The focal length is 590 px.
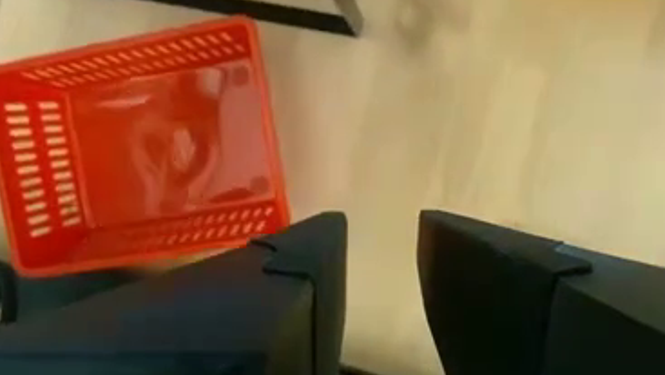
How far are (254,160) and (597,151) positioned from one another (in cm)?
19.5

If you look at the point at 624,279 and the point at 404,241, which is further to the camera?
the point at 404,241

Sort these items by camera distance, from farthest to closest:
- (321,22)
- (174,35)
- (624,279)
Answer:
(321,22) → (174,35) → (624,279)

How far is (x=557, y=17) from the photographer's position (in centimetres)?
32.1

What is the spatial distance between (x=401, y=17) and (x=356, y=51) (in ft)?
0.105

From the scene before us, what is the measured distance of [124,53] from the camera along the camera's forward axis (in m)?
0.292

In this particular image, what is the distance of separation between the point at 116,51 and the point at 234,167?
0.313 ft

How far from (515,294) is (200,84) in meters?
0.294

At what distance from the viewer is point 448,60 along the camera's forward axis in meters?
0.329

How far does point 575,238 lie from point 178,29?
0.246m

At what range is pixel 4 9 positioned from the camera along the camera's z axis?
1.134ft

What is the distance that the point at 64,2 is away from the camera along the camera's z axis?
0.342 metres

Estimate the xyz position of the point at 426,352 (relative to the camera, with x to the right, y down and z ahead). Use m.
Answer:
(0.056, 0.097, 0.357)

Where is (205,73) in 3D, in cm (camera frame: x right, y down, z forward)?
(-7.5, -6.7, 33.9)

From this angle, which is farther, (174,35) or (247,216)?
(247,216)

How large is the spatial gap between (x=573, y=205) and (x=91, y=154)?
28.4 cm

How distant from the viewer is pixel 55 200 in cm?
33.3

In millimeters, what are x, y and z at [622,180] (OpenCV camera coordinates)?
(163, -4, 333)

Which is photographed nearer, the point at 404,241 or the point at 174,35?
the point at 174,35

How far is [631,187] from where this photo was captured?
33.3 cm

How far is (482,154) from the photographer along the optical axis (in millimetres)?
336

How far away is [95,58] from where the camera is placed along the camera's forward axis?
0.292m

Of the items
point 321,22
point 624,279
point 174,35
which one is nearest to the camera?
point 624,279
